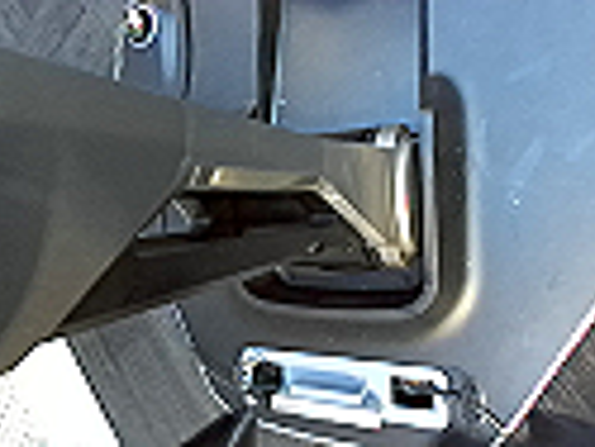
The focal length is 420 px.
**depth of pixel (506, 145)
[1] 35.8 cm
[2] 18.2 cm
[3] 70.4 cm
[4] 9.3 cm**
1

**depth of pixel (454, 192)
[1] 9.4 cm
[2] 18.9 cm
[3] 4.7 cm
[4] 37.9 cm**
4

**depth of pixel (468, 306)
[1] 19.1 cm
[2] 37.9 cm**
2

**depth of pixel (530, 21)
[1] 20.1 cm
[2] 35.1 cm**
2

**depth of pixel (497, 254)
[1] 19.3 cm
[2] 36.4 cm**
2

**depth of pixel (349, 92)
[1] 24.4 cm
[2] 86.1 cm
[3] 45.8 cm
[4] 161.7 cm**
3

